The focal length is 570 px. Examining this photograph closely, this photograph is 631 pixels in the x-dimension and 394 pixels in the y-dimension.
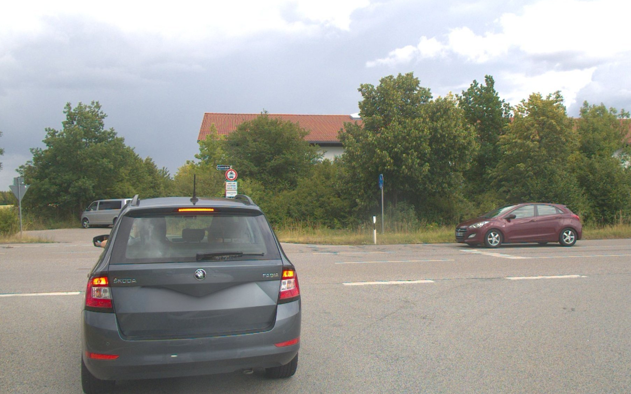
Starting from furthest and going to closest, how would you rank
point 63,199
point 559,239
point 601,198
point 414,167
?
1. point 63,199
2. point 601,198
3. point 414,167
4. point 559,239

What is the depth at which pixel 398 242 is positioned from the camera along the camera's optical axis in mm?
21433

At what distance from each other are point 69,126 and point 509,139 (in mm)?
31612

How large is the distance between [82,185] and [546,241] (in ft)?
108

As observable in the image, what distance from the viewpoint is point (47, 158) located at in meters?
42.6

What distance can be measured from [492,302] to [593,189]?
87.1 feet

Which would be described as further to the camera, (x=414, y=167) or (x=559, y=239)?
(x=414, y=167)

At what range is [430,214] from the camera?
3378cm

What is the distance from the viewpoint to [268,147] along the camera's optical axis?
35.5 meters

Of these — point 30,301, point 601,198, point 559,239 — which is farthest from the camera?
point 601,198

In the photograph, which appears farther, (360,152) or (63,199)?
(63,199)

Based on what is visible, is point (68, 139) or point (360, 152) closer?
point (360, 152)

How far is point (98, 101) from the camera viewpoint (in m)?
45.2

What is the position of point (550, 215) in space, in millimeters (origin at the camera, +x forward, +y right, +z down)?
(18682, 7835, 577)

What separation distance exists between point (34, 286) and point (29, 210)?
123ft

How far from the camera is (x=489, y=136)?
38.0 m

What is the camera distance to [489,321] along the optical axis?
6.76 metres

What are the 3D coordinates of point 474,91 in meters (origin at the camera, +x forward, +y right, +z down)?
(38.23, 10.84, -6.88)

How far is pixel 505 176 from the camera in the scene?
119ft

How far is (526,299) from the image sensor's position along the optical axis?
26.5 ft

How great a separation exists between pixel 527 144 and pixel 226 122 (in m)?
29.8

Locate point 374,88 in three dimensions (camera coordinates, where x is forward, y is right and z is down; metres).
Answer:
(31.35, 3.26, -5.79)

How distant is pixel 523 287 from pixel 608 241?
12925mm
